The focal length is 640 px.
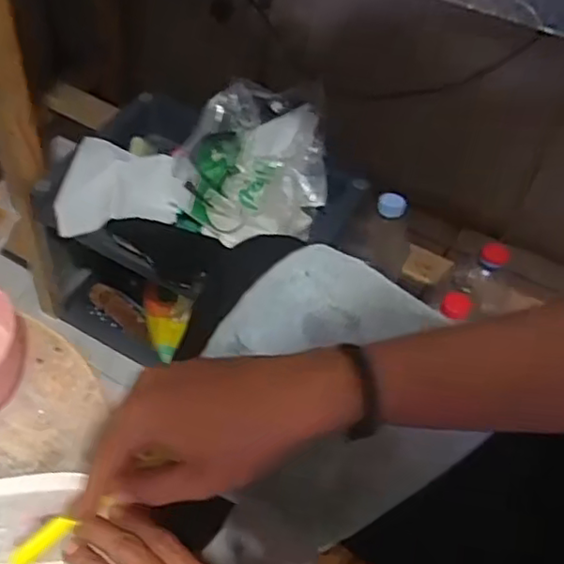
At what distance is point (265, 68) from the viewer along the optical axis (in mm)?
1334

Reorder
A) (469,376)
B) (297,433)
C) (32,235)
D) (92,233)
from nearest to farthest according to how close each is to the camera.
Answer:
1. (297,433)
2. (469,376)
3. (92,233)
4. (32,235)

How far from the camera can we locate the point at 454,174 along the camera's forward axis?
3.775 feet

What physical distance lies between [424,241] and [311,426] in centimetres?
101.2

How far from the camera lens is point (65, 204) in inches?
33.77

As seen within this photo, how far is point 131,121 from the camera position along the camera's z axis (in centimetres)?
100.7

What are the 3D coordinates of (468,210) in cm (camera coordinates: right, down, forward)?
(31.2, -11.6, 121.0)

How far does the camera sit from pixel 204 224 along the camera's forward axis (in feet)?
2.878

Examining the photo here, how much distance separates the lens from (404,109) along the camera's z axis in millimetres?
1090

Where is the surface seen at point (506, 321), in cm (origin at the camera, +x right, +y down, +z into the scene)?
(11.8, 2.4, 37.5)

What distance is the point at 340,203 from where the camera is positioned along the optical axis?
91.2cm

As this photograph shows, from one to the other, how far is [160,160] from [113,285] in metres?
0.274

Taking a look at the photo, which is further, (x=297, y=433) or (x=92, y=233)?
(x=92, y=233)

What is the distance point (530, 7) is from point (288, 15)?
73.9 cm

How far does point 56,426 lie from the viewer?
1.385ft

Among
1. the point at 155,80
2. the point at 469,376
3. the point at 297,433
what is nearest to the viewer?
the point at 297,433

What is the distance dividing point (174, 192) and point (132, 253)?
0.420 ft

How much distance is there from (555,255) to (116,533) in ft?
3.473

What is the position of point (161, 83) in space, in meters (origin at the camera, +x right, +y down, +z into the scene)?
(-0.295, -0.459, 1.523)

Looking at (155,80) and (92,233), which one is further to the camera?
(155,80)

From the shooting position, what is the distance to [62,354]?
0.461 metres

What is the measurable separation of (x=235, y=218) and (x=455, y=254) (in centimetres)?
57.9

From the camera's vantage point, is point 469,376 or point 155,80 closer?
point 469,376
